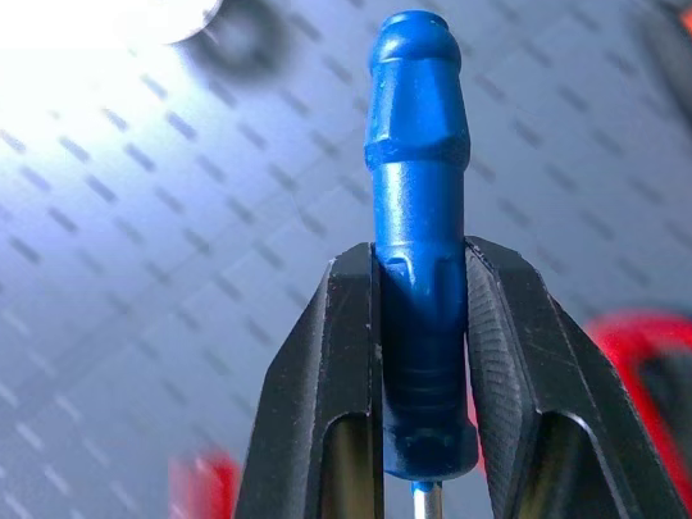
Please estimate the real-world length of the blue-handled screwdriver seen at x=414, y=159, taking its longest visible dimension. 0.091 meters.
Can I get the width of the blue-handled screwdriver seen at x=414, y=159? 0.017 meters.
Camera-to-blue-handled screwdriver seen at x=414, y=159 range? 0.095 meters.
